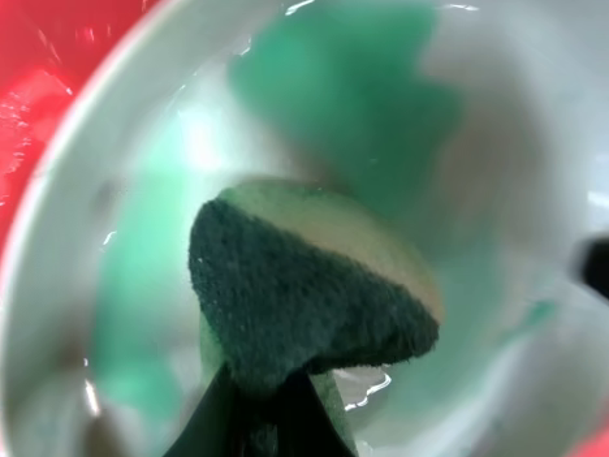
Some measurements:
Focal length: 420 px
### Depth estimate for the spot at (x=130, y=254), please.
about 9.6 centimeters

### So how far away from us is the spot at (x=39, y=427) in this picture?
about 10.3 centimeters

### From the camera, how far is the spot at (x=560, y=189)?
about 13.6 centimeters

### Tell me the distance from the camera to the spot at (x=122, y=360).
about 10.5 centimeters

### Let me check the distance from the spot at (x=560, y=189) to the spot at (x=122, y=360).
about 13.6 centimeters

### I need to know: is the spot at (x=448, y=110) over 30 centimeters from the camera? Yes or no?
no

### Please tell me the depth of the spot at (x=344, y=190) as seen from the camera.
about 10.7 centimeters

### Say the depth of the spot at (x=135, y=206).
about 9.3 centimeters

